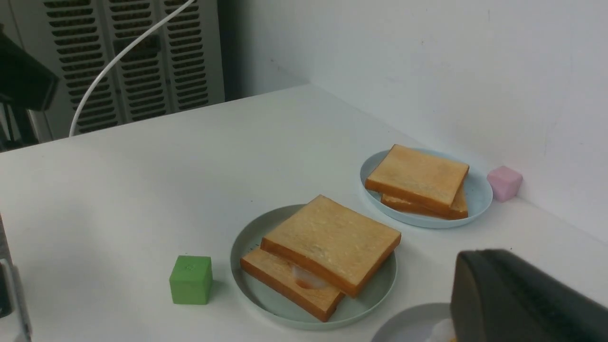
the green cube at (191, 280) width across (m): 0.044
depth of the green cube at (191, 280) (m): 0.430
